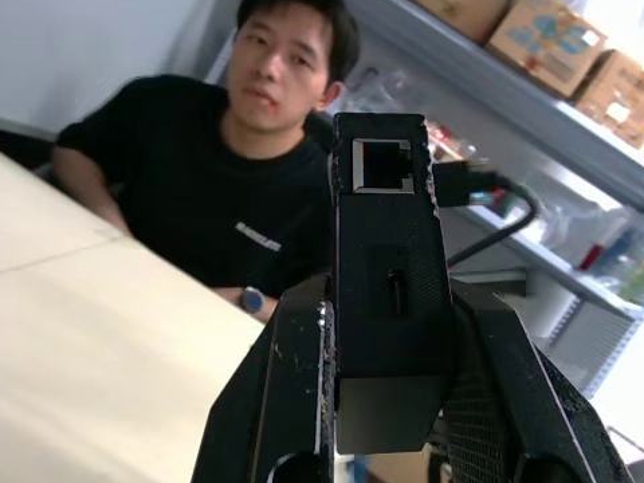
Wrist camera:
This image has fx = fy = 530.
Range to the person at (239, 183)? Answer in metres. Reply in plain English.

The camera is separated from the person at (239, 183) by 0.888 m.

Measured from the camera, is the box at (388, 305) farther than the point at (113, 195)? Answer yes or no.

No.

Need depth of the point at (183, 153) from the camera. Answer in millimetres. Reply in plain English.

The camera is separated from the point at (183, 153) by 883 mm.

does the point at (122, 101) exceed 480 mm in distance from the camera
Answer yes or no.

Yes.

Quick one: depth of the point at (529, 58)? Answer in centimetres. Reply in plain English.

From the lens, the point at (529, 58) is about 139.0 cm away.

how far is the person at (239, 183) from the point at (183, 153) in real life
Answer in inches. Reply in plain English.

Measured point to point, the point at (183, 153) and the person at (239, 183) are 4.1 in apart.

